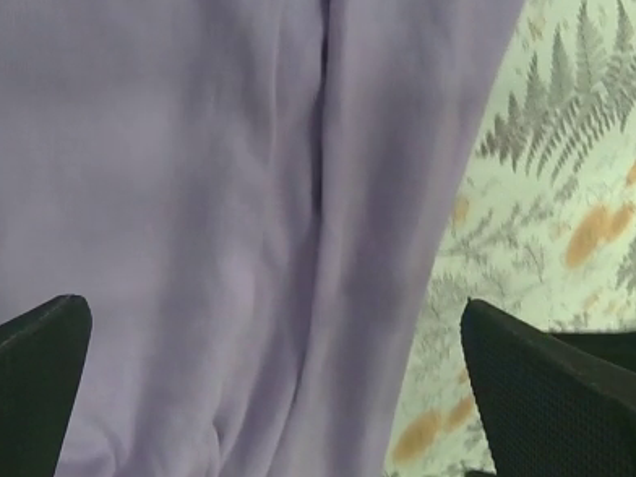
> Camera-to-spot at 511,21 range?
about 27.4 cm
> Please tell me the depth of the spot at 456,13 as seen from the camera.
about 24.9 cm
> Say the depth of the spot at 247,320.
about 25.4 cm
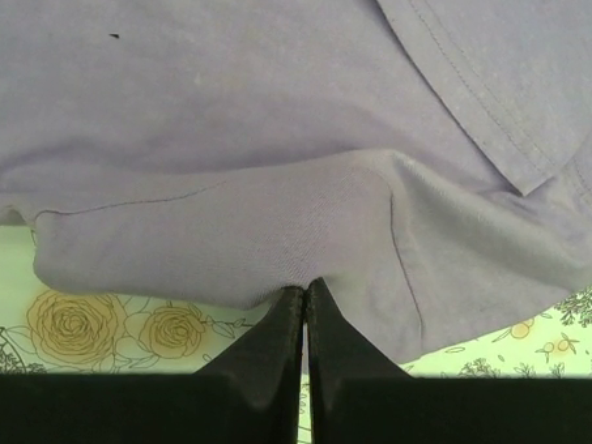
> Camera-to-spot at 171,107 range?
about 20.5 cm
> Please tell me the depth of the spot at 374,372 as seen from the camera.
about 8.1 cm
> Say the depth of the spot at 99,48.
about 19.5 cm
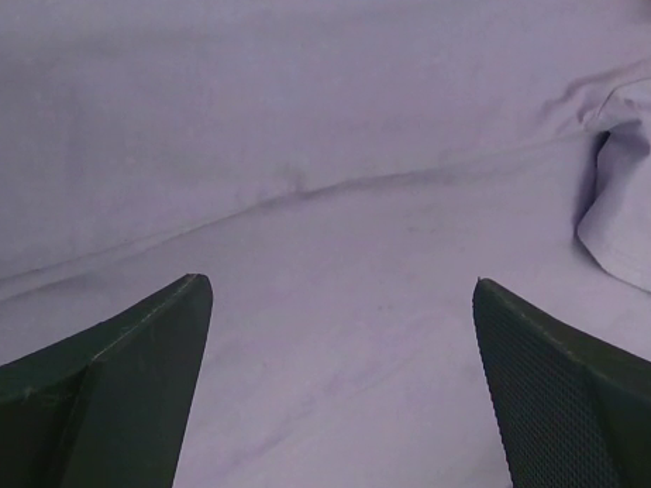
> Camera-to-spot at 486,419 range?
about 37.5 cm
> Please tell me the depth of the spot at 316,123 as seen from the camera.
about 27.0 cm
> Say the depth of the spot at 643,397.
about 6.9 cm
